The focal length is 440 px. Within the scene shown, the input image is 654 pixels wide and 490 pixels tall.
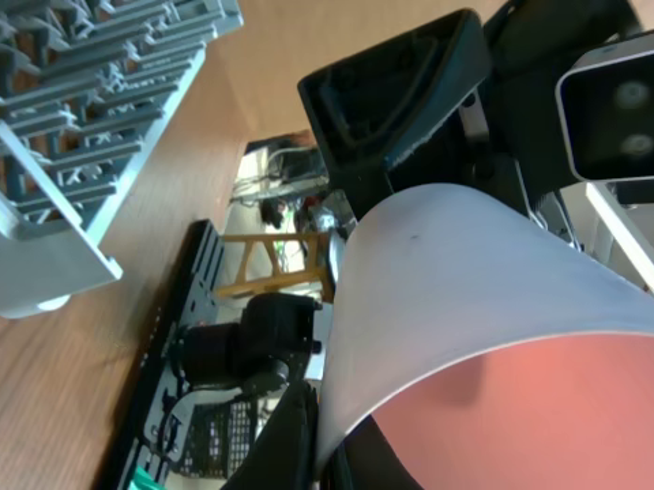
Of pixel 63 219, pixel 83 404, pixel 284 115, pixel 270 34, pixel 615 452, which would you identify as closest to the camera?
pixel 615 452

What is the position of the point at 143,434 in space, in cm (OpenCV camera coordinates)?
(-16.2, 16.7, 38.3)

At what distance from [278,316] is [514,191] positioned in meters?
0.297

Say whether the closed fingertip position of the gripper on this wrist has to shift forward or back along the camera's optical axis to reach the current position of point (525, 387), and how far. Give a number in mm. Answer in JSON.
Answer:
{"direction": "forward", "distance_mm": 21}

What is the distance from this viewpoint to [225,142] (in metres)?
0.752

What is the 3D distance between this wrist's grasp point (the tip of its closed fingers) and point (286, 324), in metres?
0.330

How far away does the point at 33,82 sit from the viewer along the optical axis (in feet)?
1.142

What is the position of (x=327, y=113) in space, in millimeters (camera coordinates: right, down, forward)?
(0, -43, 147)

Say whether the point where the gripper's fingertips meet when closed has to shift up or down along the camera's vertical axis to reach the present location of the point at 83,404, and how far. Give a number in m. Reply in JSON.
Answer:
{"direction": "down", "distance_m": 0.097}

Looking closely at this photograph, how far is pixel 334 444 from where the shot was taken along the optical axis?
0.067 meters

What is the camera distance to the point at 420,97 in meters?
0.128

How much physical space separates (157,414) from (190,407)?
0.062 metres

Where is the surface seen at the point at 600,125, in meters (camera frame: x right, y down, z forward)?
(0.097, -0.042, 0.158)

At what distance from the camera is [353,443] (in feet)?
0.215

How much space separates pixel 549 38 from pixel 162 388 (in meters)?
0.407

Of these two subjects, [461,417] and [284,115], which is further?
[284,115]

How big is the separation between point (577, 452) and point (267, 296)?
0.357 meters

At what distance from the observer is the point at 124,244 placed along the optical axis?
44.1 centimetres

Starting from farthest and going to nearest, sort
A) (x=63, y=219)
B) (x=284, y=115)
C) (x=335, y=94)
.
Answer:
(x=284, y=115) → (x=63, y=219) → (x=335, y=94)

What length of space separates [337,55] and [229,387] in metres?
0.592

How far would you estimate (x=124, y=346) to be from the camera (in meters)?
0.416

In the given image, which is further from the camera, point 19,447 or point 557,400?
point 19,447

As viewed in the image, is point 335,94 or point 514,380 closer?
point 514,380

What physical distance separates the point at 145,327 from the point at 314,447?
42.7cm

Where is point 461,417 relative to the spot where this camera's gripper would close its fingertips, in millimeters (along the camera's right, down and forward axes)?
(40, 13, 26)

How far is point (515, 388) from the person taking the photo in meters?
0.117

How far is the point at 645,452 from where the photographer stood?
0.094 meters
